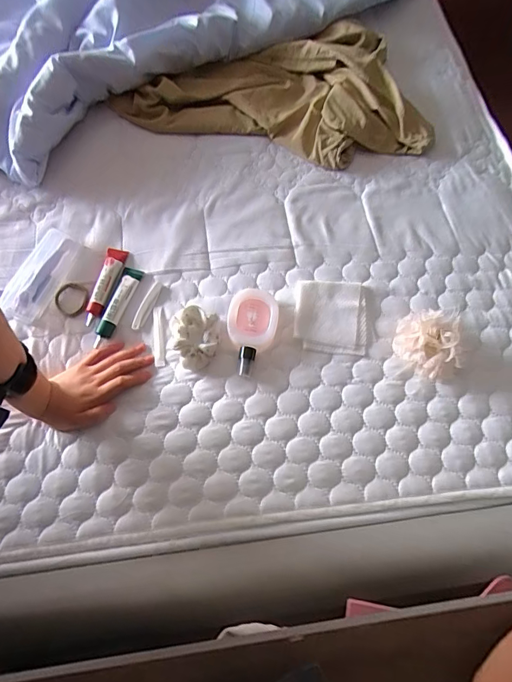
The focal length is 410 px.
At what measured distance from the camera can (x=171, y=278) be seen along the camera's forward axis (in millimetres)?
617

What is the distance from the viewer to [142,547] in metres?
0.480

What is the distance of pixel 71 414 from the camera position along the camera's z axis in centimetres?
52.5

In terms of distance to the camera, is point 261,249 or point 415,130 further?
point 415,130

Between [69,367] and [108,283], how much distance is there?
133mm

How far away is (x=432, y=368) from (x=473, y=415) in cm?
8.6

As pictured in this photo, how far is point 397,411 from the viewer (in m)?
0.546

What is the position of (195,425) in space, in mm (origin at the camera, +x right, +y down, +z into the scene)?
(-79, 111, 536)

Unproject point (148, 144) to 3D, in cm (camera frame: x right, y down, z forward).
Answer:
(-19.2, -34.9, 71.2)

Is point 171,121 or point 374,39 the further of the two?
point 374,39

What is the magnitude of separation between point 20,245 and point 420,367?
0.616m

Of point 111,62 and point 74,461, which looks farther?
point 111,62

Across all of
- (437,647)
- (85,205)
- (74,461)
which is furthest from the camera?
(85,205)

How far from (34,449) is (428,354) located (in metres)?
0.530

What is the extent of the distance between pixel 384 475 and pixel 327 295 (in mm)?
257

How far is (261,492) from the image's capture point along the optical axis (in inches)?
19.85

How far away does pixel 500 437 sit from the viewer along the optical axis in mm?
539

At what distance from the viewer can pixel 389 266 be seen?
0.629 m

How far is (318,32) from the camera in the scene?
78.1 centimetres

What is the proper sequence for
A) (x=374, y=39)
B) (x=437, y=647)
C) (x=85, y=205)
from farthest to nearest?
(x=374, y=39) > (x=85, y=205) > (x=437, y=647)

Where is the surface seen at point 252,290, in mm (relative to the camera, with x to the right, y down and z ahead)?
(-5, -73, 587)

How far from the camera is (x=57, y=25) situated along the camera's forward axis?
696 mm

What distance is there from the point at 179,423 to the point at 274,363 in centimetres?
15.3
